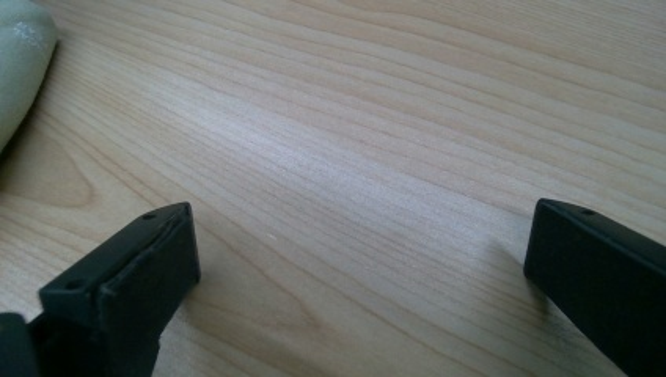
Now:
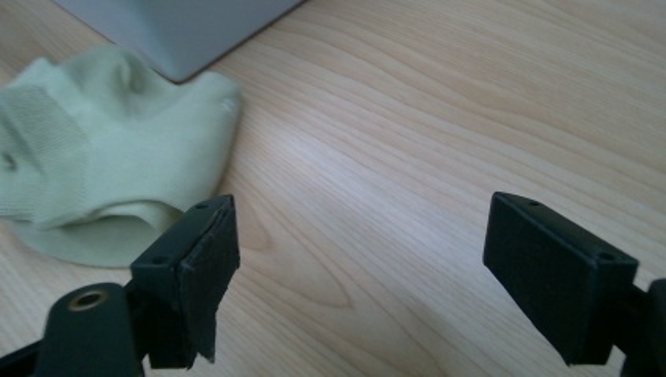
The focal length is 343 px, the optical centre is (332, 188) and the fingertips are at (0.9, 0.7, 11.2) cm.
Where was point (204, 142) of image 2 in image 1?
out of view
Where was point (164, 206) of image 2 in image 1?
out of view
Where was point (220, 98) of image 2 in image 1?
[6, 20]
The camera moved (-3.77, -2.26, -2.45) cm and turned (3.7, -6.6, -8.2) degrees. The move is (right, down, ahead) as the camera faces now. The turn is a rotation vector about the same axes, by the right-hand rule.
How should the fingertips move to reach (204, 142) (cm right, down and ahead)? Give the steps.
Same point in image 1: out of view, so can't triangulate
Depth by eye ≈ 14.6 cm
Right of the camera = (x - centre x) · depth / focal length = (204 - 332) · 14.6 / 343 = -5.4 cm
Down from the camera = (y - centre y) · depth / focal length = (142 - 188) · 14.6 / 343 = -2.0 cm
Offset = (right, down, depth) - fingertips = (-5.4, -2.0, 14.6) - (0.9, 0.7, 11.2) = (-6.3, -2.7, 3.4) cm
Would closing now pinch that exact spot? no
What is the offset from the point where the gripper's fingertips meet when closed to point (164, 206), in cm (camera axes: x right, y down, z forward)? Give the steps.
Same point in image 1: out of view, so can't triangulate
Depth by eye ≈ 13.1 cm
Right of the camera = (x - centre x) · depth / focal length = (164 - 332) · 13.1 / 343 = -6.4 cm
Down from the camera = (y - centre y) · depth / focal length = (206 - 188) · 13.1 / 343 = 0.7 cm
Offset = (right, down, depth) - fingertips = (-6.4, 0.7, 13.1) - (0.9, 0.7, 11.2) = (-7.3, 0.0, 1.9) cm
Would closing now pinch that exact spot? no
